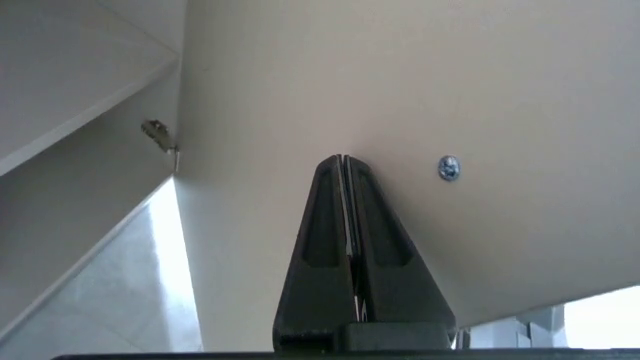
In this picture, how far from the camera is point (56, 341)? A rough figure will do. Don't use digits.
Five hundred thirty-four millimetres
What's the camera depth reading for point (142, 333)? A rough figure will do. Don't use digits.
Six hundred twelve millimetres
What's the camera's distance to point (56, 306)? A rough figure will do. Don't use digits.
Five hundred sixty-one millimetres
